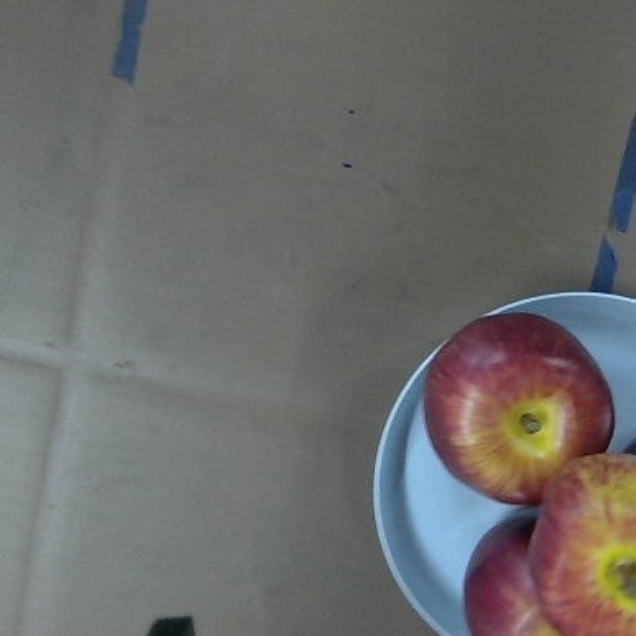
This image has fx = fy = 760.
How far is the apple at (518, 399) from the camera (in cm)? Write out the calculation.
True size ≈ 7.2 cm
Opposite edges: (444, 461), (583, 346)
Apparent size = √((583 − 444)² + (461 − 346)²) = 180 px
Depth = focal length × true size ÷ apparent size = 760 × 7.2 ÷ 180 = 30.4 cm
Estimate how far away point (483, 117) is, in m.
0.347
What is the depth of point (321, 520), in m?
0.369
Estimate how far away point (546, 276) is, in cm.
35.4
